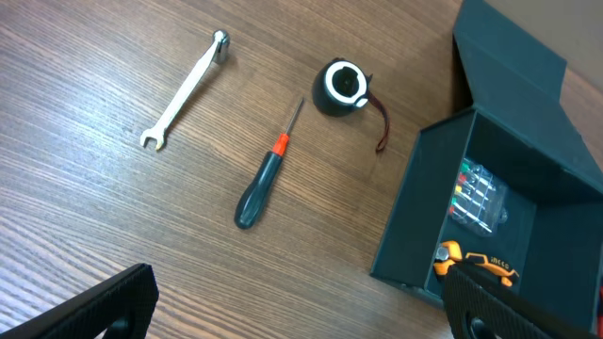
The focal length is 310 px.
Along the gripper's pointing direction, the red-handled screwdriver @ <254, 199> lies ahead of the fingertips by seventeen centimetres.
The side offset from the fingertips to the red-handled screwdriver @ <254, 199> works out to four centimetres left.
